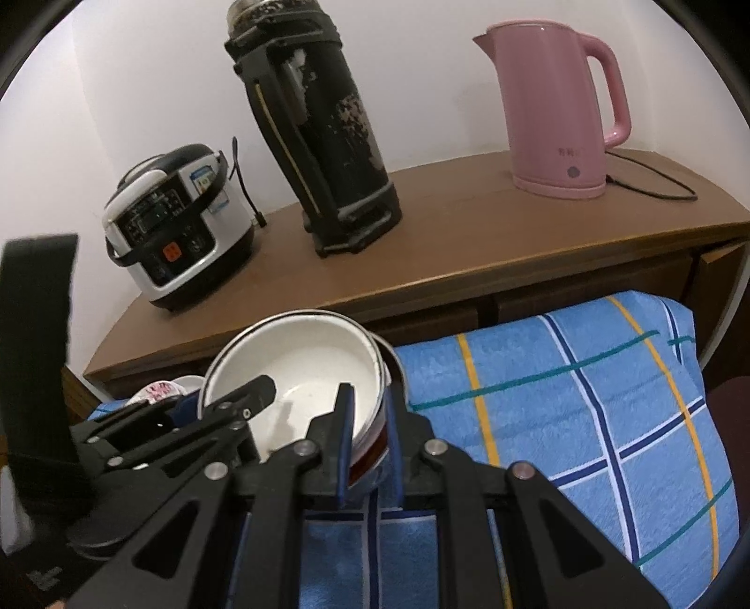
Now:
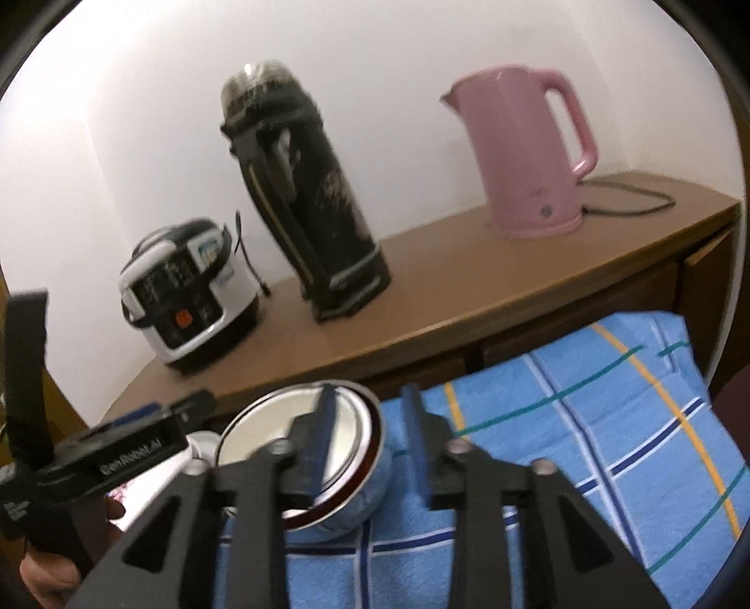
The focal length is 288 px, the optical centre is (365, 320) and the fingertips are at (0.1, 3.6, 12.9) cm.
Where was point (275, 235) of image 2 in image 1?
[279, 160]
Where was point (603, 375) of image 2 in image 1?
[619, 352]
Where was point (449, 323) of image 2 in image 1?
[463, 273]
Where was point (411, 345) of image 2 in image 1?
[422, 292]
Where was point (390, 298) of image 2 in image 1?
[401, 236]
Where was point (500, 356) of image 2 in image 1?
[515, 313]
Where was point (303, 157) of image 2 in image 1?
[318, 78]
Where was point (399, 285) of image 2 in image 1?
[410, 223]
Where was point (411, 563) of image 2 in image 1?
[423, 532]
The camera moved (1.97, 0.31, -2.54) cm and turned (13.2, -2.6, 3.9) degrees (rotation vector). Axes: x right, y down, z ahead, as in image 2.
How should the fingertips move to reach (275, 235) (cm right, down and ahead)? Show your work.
In image 1: (279, 160)
Lens distortion: too large to triangulate
Estimated depth ≈ 28.3 cm
Right of the camera ≈ -9.5 cm
Down from the camera ≈ -9.0 cm
Offset = (right, down, depth) - fingertips = (-9.5, -9.0, 28.3) - (0.1, 3.6, 12.9) = (-9.6, -12.6, 15.4) cm
Between the fingers? no
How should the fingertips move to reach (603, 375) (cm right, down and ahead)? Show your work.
In image 1: (619, 352)
Lens distortion: too large to triangulate
Estimated depth ≈ 16.6 cm
Right of the camera ≈ 18.7 cm
Down from the camera ≈ 4.3 cm
Offset = (right, down, depth) - fingertips = (18.7, 4.3, 16.6) - (0.1, 3.6, 12.9) = (18.6, 0.7, 3.7) cm
Between the fingers? no
